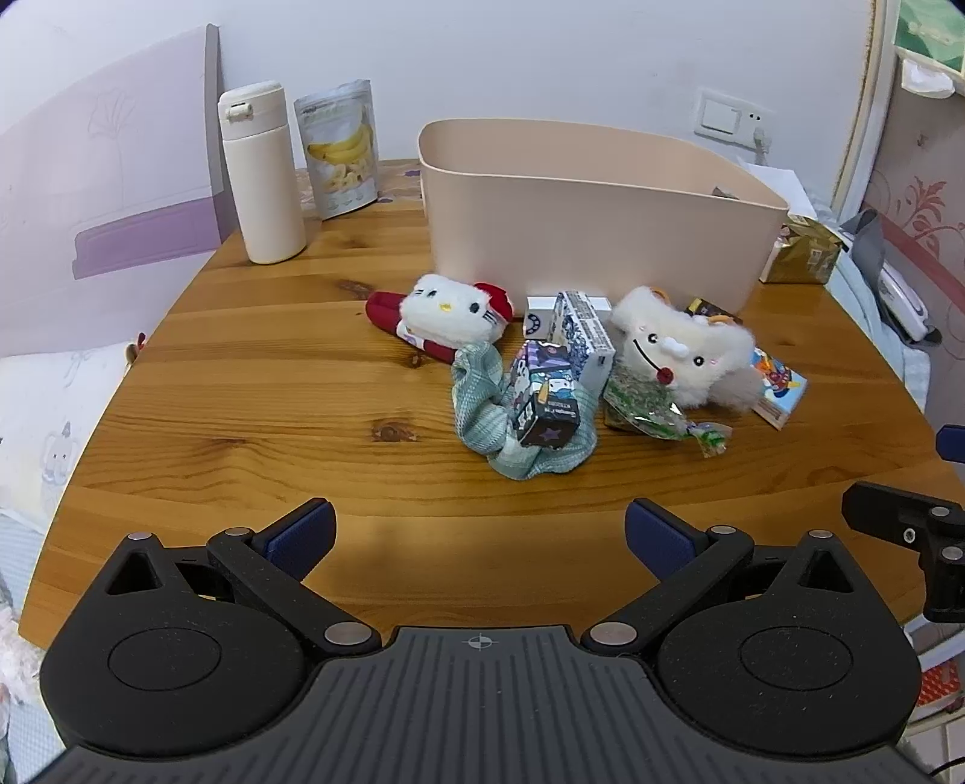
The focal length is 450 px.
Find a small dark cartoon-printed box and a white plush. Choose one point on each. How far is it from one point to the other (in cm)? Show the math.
Small dark cartoon-printed box: pixel (541, 377), depth ≈ 22.1 cm
White plush: pixel (701, 360), depth ≈ 25.2 cm
Offset in the image plane ≈ 10.5 cm
Depth offset = 25.2 - 22.1 = 3.1 cm
Distance = sqrt(offset in the image plane^2 + depth offset^2) = sqrt(10.5^2 + 3.1^2) = 10.9 cm
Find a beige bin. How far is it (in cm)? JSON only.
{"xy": [531, 205], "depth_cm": 25.5}
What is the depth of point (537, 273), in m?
0.294
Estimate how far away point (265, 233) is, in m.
0.375
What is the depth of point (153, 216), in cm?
53.9
